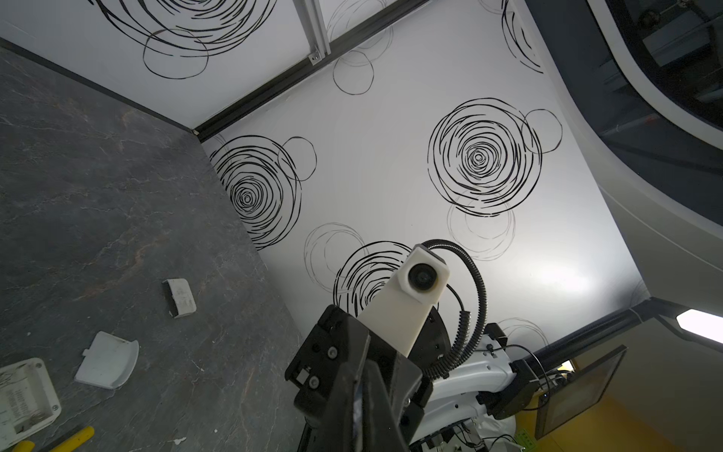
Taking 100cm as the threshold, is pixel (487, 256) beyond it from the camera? No
